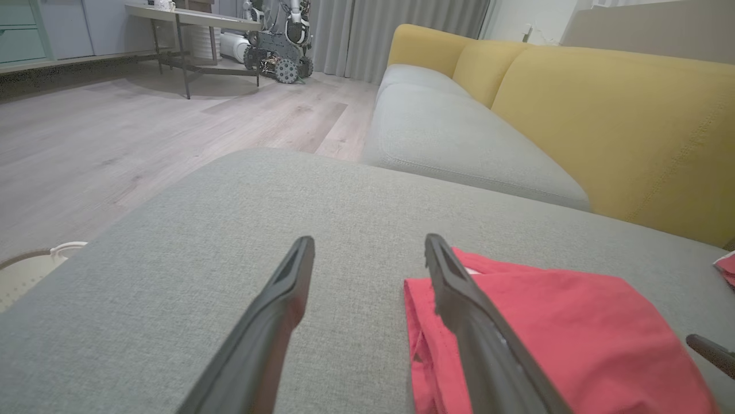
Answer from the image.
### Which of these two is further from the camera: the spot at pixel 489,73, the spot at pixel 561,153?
the spot at pixel 489,73

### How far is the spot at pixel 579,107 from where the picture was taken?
roughly 33.3 in

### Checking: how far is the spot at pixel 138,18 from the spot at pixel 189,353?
roughly 98.8 in

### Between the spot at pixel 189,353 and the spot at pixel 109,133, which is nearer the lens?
the spot at pixel 189,353

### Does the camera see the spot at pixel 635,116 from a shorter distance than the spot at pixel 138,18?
yep

